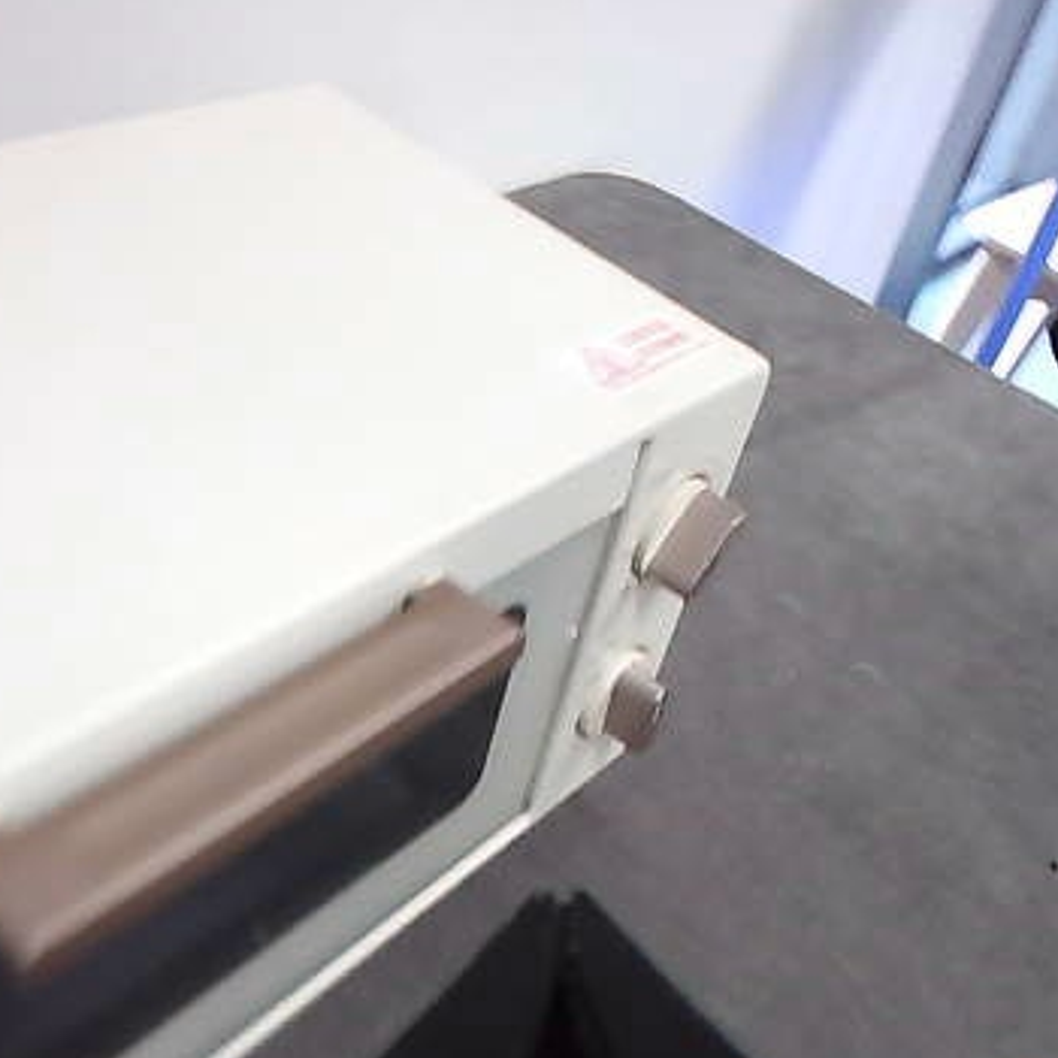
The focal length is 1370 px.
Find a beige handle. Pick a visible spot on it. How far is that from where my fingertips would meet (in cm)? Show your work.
Where the fingertips would meet: at (568, 993), depth ≈ 12.3 cm
Beige handle: at (46, 887), depth ≈ 24.6 cm
Ahead = object depth − fingertip depth = 24.6 − 12.3 = 12.3 cm
Right of the fingertips ≈ -9.2 cm
Down from the fingertips ≈ 1.0 cm
Distance = √(ahead² + right² + down²) = √(12.3² + (-9.2)² + 1.0²) = 15.4 cm
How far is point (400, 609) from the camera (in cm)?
32.2
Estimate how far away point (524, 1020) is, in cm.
10.2
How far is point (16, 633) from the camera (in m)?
0.270
